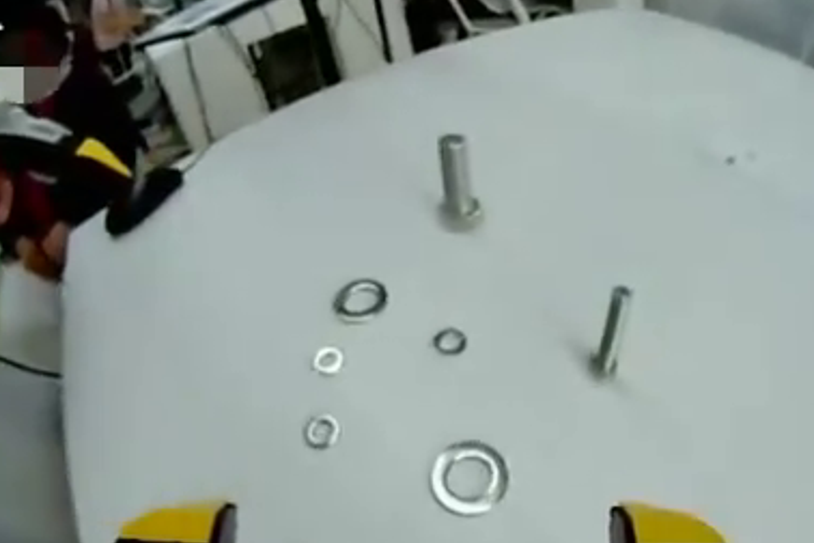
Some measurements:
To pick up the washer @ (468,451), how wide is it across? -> 35 mm.
